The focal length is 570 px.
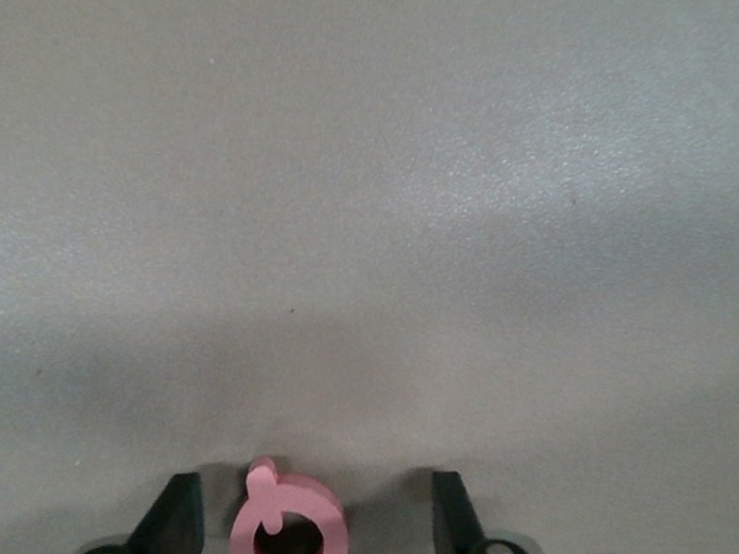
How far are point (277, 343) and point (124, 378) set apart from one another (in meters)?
0.044

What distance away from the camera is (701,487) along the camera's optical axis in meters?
0.163

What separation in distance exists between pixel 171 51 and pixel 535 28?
3.99 inches

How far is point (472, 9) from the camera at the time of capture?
6.24 inches

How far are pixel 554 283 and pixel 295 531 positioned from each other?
10.2 centimetres

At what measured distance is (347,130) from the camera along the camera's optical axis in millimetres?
157

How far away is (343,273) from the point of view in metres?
0.157

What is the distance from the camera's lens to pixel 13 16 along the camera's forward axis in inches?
5.98

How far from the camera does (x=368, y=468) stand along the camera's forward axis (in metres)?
0.158

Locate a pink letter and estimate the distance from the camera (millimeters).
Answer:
(289, 538), 159 millimeters

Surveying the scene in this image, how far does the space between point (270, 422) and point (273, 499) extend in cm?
2.1

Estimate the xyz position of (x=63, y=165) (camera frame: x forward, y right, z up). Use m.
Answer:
(0.153, -0.085, 0.031)

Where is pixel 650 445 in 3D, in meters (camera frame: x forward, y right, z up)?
(0.162, 0.081, -0.048)

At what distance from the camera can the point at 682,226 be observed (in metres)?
0.162

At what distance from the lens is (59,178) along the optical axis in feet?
0.502
